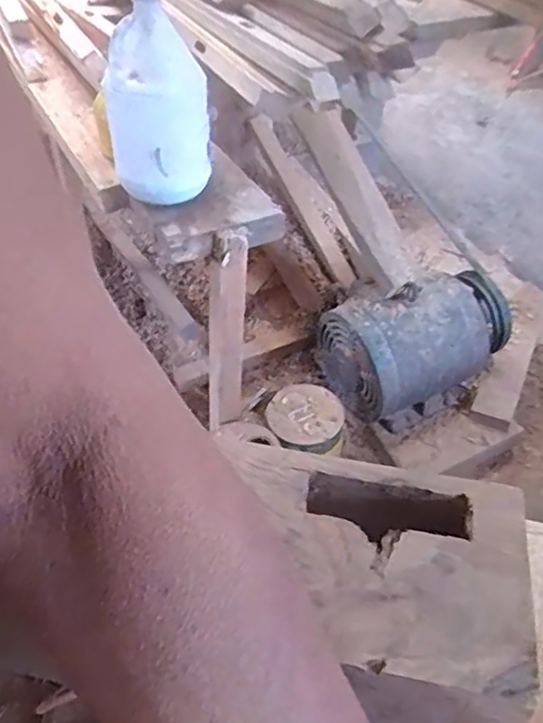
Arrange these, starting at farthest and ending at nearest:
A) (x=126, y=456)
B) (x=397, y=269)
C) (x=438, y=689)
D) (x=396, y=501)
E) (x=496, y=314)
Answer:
1. (x=496, y=314)
2. (x=397, y=269)
3. (x=396, y=501)
4. (x=438, y=689)
5. (x=126, y=456)

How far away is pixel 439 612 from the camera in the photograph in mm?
264

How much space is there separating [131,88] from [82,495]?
839mm

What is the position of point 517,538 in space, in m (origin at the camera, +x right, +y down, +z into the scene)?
(0.114, 0.082, 0.292)

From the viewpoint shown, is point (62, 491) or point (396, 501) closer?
point (62, 491)

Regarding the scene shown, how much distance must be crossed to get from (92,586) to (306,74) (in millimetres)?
942

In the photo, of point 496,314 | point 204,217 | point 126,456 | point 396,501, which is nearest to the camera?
point 126,456

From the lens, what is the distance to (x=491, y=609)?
10.41 inches

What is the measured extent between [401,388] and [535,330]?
0.467m

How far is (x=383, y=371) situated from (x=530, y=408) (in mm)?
492

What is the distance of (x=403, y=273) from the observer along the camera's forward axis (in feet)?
4.022

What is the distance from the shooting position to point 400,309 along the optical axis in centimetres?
124.6

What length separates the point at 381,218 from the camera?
1.257 m

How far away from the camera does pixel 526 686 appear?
0.798 ft

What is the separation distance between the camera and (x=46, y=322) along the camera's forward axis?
16.4 cm

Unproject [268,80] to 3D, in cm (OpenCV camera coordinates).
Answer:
(-0.6, -47.4, 105.1)

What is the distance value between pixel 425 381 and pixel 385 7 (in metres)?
0.693

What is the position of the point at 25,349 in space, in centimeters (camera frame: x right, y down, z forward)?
(-6.3, -0.3, 16.1)

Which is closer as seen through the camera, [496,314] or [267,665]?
[267,665]

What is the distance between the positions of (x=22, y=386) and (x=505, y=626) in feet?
0.702

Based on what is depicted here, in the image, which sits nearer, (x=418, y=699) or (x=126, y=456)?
(x=126, y=456)

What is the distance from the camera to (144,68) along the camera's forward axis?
2.886 ft

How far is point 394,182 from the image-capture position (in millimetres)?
1742
